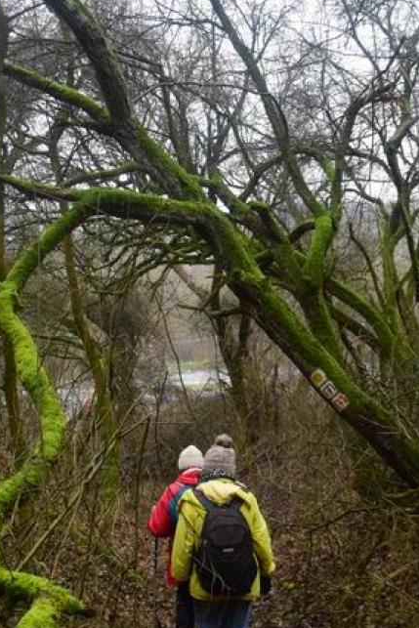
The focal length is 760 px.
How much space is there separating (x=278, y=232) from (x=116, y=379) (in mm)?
2657

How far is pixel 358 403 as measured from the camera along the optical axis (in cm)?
696

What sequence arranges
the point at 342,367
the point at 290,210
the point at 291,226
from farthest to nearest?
1. the point at 291,226
2. the point at 290,210
3. the point at 342,367

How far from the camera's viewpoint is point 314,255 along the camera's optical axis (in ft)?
26.9

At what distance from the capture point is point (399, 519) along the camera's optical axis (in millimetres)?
6625

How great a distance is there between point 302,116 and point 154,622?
30.0 feet

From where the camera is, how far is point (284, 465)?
13.8 metres

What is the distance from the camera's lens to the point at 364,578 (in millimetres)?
7336

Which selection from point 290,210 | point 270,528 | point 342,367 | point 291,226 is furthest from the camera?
point 291,226

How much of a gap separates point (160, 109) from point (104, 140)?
421cm

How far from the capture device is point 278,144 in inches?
415

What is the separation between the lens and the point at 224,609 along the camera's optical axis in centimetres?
614

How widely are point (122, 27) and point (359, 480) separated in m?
6.19

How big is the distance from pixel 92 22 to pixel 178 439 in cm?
1245

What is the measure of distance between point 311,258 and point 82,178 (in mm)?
2494

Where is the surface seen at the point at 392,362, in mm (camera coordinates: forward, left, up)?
(9200, -2187, -596)

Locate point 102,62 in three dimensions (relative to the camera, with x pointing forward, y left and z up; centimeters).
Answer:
(666, 91, 211)

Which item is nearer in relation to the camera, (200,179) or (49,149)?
(200,179)

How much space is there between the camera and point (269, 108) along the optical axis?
978 cm

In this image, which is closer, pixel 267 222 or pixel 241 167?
pixel 267 222

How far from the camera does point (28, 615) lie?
2.78m

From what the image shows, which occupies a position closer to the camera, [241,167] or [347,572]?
[347,572]

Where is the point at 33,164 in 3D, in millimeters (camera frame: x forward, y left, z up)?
(11350, 2578, 2168)
